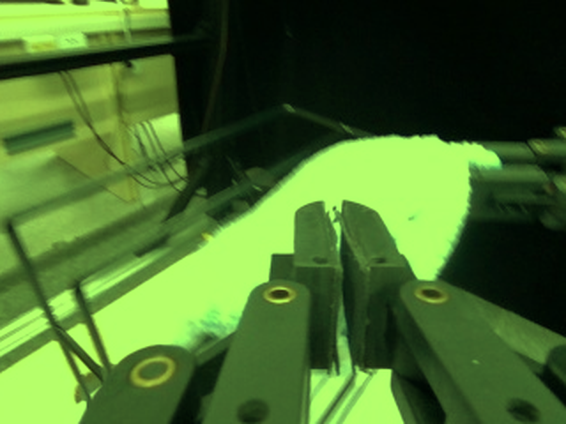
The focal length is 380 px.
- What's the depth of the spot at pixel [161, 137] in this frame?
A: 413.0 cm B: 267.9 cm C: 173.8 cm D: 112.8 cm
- C
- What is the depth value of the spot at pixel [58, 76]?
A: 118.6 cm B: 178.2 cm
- A
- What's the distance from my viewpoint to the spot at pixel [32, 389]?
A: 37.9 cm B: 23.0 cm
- A
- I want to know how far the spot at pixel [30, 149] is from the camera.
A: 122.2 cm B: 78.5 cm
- A
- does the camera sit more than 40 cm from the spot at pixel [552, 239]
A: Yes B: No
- A
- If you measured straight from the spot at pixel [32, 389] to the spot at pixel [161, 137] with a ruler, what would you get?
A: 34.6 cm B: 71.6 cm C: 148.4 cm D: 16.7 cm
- C
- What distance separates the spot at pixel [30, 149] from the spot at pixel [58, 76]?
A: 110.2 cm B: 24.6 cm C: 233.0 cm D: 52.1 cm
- B
